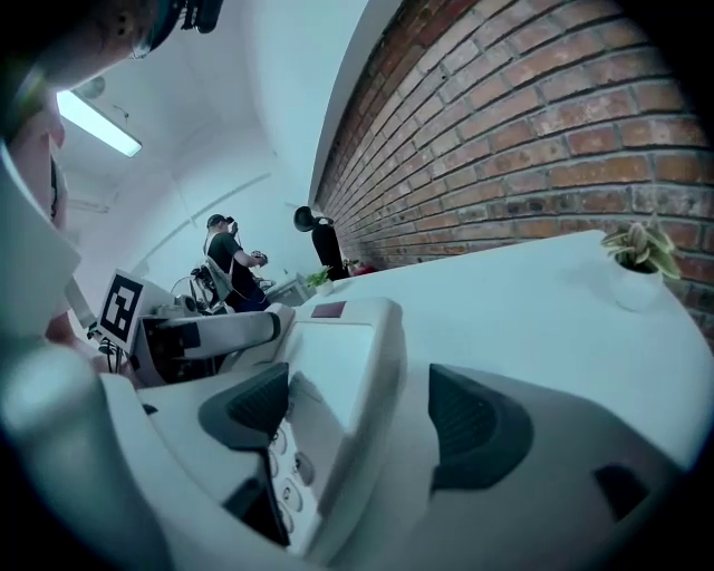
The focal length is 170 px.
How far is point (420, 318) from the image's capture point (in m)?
0.248

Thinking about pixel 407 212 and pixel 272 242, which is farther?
pixel 272 242

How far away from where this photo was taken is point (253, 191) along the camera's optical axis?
1.835 metres

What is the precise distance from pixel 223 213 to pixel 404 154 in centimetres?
230.4

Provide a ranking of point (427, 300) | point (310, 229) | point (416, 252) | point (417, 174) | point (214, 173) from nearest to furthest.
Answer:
point (427, 300) < point (417, 174) < point (416, 252) < point (310, 229) < point (214, 173)

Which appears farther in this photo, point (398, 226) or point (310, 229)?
point (310, 229)

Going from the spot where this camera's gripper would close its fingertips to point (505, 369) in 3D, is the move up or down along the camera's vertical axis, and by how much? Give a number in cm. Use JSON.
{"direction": "down", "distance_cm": 2.1}

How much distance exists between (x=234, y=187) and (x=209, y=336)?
8.462 ft

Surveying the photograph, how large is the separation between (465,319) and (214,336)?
0.252 metres

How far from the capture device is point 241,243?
1.890 meters

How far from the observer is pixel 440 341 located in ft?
0.614

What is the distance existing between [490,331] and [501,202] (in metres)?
0.410

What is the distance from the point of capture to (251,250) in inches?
76.43

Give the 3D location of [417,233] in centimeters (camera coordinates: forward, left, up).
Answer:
(73.0, -27.8, 23.5)

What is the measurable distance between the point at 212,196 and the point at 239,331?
2.670m

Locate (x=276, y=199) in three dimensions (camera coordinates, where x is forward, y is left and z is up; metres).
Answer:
(1.943, 1.051, 1.122)

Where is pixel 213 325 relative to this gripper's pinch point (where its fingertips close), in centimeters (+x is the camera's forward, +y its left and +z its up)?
(-1.4, 9.0, 2.6)

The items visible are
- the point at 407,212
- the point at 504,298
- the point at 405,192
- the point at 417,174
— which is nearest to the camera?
the point at 504,298

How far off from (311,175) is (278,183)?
3.814 feet

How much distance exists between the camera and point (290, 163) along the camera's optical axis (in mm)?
1446

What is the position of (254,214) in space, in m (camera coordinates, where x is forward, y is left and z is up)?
(1.891, 1.309, 0.906)

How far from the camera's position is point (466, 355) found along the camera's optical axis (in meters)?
0.147

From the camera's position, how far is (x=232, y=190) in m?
1.739

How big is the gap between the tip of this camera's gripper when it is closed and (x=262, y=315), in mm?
71

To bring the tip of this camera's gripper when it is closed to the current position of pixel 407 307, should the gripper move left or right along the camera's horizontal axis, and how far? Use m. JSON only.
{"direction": "right", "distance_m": 0.097}

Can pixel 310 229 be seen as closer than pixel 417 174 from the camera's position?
No

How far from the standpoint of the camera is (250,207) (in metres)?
1.858
